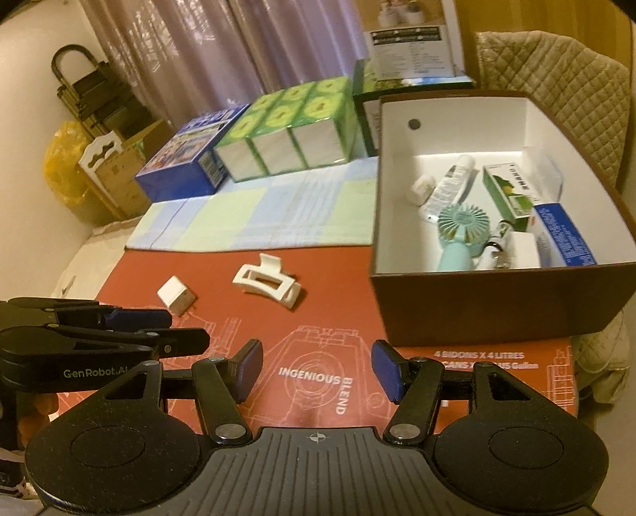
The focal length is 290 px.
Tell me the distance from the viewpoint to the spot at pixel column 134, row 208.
It's 128.4cm away.

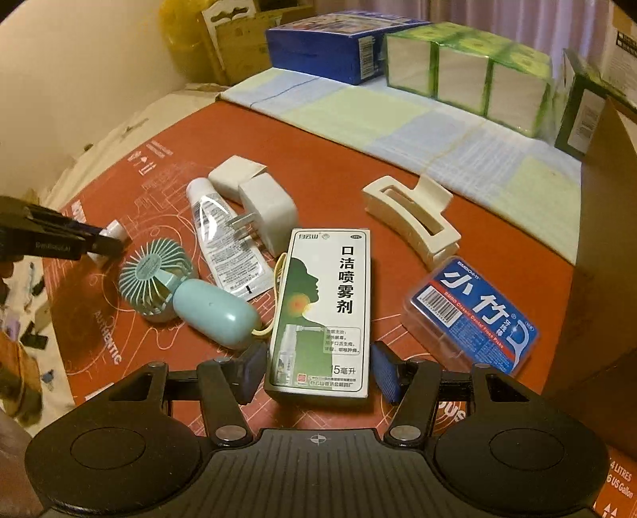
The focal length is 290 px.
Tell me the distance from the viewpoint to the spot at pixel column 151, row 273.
It's 19.6cm away.

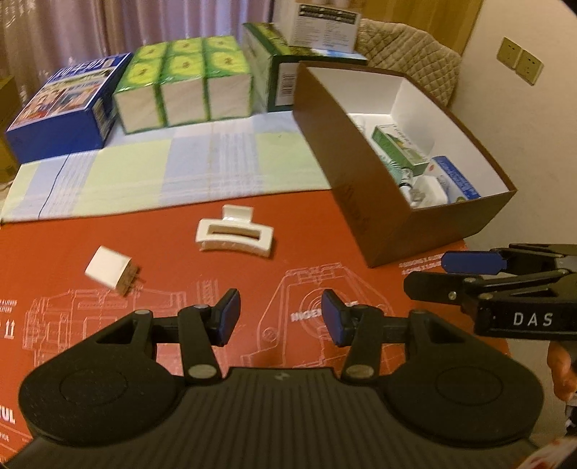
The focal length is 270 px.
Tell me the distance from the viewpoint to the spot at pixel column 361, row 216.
It's 32.1cm away.

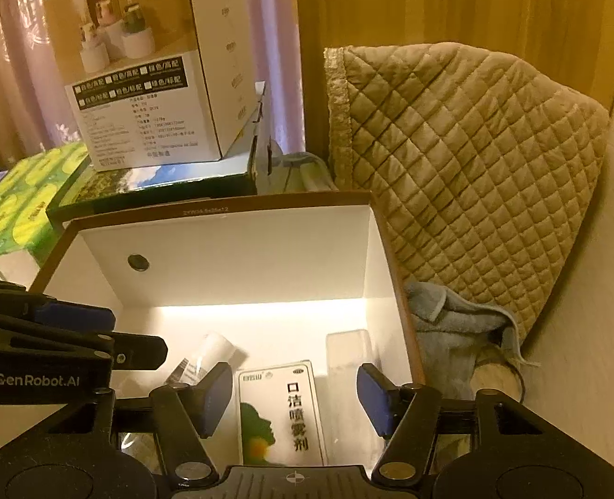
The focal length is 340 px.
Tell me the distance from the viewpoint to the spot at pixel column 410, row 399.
It's 9.1cm away.

